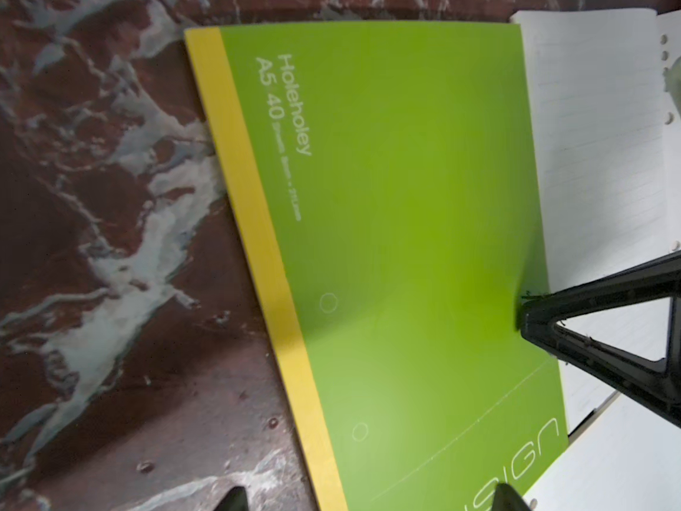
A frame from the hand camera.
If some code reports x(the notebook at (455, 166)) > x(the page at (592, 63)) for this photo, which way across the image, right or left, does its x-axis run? left
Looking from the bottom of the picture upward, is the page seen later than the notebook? yes
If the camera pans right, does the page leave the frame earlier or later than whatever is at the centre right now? later
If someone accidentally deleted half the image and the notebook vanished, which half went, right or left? right
